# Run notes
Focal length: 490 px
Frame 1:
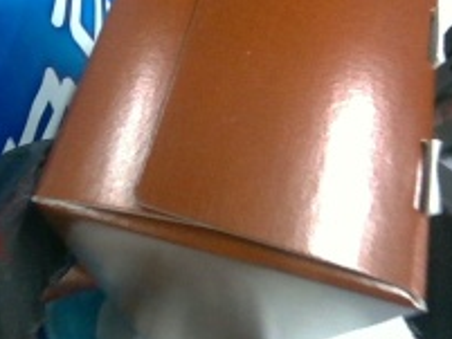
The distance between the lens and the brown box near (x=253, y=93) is 7.4 cm.
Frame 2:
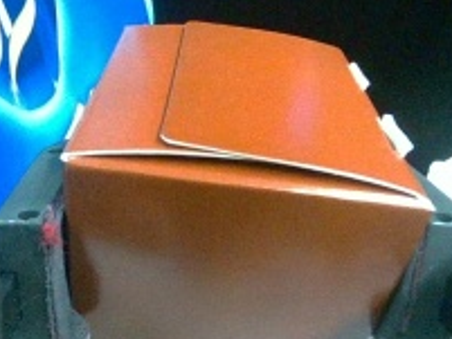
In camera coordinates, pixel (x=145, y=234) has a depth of 7.7 cm.
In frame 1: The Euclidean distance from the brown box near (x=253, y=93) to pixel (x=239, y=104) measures 0.3 cm.
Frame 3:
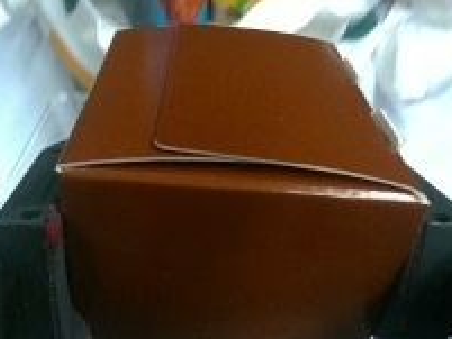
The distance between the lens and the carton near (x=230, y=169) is 7.4 cm.
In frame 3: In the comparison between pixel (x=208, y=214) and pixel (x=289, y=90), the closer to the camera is pixel (x=208, y=214).
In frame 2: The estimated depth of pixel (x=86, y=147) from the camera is 7.2 cm.
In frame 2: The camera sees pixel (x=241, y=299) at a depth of 8.5 cm.
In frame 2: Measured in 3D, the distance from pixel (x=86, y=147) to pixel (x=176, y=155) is 1.4 cm.
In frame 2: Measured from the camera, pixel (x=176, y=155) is 7.6 cm away.
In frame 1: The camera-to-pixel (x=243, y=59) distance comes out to 7.6 cm.
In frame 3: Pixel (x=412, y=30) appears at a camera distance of 41.6 cm.
